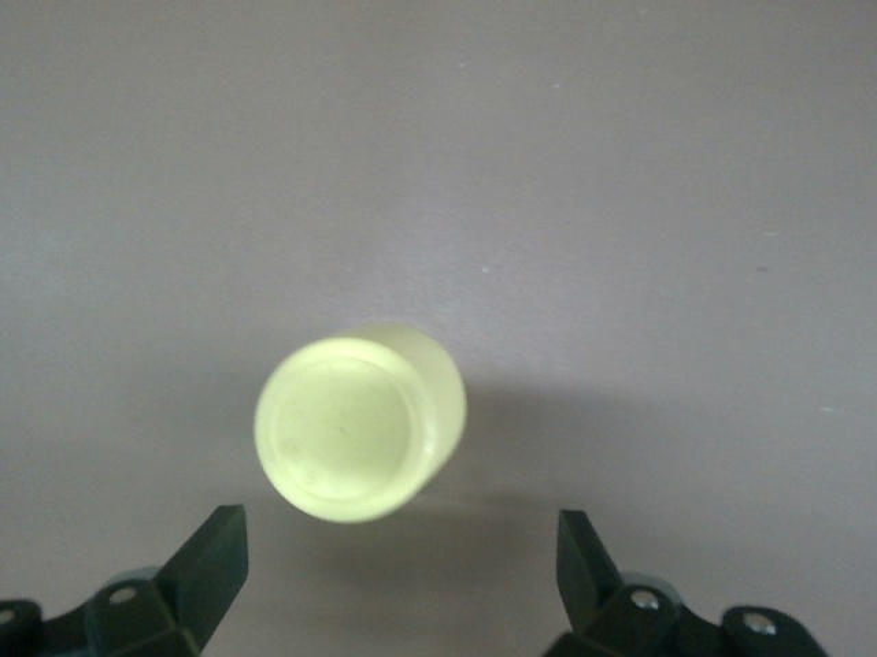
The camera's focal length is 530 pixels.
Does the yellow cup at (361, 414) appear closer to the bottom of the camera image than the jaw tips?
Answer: No.
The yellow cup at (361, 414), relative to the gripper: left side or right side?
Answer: Left.
